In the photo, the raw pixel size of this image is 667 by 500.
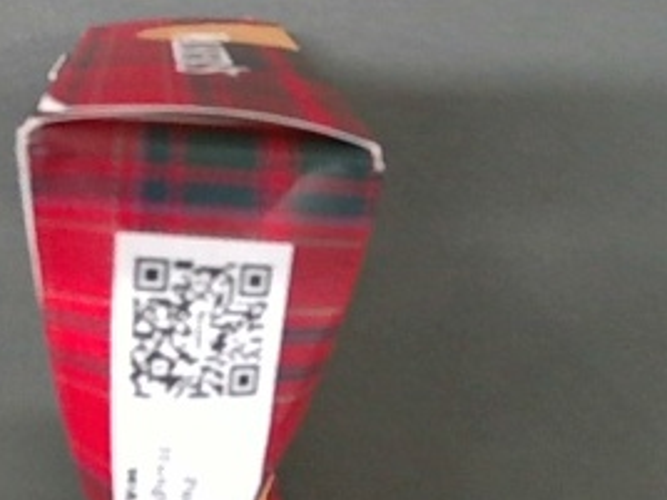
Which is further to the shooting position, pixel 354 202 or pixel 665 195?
pixel 665 195

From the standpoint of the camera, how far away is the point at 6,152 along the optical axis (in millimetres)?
211

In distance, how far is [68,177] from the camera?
4.34 inches

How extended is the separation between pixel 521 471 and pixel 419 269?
0.202ft

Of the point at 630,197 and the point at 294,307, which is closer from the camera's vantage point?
the point at 294,307

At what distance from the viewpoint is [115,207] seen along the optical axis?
0.358ft

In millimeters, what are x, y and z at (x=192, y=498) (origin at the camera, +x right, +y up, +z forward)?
(-17, -30, 115)

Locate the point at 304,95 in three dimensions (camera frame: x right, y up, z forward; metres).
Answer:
(-0.004, 0.022, 0.137)

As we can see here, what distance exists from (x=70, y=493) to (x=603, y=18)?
0.169 meters

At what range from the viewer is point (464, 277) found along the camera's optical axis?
0.766ft

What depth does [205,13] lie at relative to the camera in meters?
0.208

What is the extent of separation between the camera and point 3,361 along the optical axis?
8.85 inches

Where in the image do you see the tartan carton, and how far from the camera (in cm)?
(202,282), 11.1 cm

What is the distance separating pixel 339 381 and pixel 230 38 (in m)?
0.092

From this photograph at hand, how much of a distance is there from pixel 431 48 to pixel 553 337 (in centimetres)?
7.7

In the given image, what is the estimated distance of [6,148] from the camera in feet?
0.690

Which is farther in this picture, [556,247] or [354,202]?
[556,247]

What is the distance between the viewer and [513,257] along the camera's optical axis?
0.767ft
